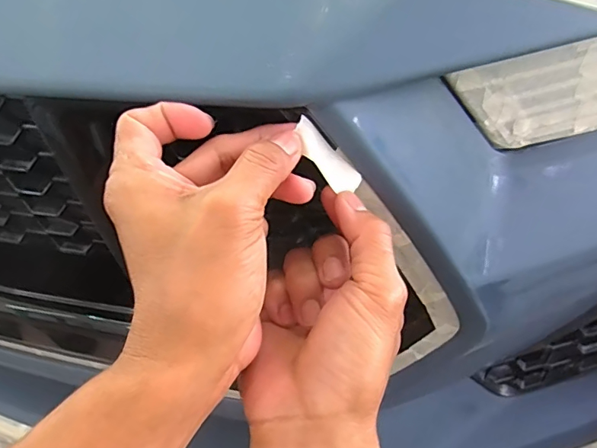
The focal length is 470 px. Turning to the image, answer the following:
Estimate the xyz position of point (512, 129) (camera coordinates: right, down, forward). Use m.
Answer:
(0.146, -0.065, 0.321)

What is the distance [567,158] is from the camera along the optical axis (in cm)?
34.0

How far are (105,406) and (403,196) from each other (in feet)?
0.598

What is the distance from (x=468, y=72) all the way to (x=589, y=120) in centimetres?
11.5

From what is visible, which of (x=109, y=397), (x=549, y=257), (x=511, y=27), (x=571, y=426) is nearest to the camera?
(x=109, y=397)

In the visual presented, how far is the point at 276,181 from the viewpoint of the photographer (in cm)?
21.4

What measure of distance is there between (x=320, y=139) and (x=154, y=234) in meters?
0.100

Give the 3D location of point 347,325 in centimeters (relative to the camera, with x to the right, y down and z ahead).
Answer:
(2.2, 4.6, 21.4)

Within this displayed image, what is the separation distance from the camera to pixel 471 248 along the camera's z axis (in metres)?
0.304

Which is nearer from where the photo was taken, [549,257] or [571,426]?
[549,257]

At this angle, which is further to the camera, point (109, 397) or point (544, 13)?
point (544, 13)

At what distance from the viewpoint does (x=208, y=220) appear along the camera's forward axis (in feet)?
0.629

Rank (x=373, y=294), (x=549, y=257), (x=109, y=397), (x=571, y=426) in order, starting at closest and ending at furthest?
(x=109, y=397) < (x=373, y=294) < (x=549, y=257) < (x=571, y=426)

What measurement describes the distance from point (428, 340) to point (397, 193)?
14.0 centimetres

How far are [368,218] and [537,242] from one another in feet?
0.501

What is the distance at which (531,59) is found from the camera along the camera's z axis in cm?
28.8

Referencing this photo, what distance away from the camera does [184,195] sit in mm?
209

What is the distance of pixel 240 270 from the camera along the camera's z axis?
7.55 inches

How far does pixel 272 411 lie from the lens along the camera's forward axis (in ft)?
0.723

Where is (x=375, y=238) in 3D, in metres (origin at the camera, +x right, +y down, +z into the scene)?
(0.038, 0.007, 0.232)

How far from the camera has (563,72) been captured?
0.989 feet

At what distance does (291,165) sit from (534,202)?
195 mm

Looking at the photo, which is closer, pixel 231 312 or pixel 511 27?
pixel 231 312
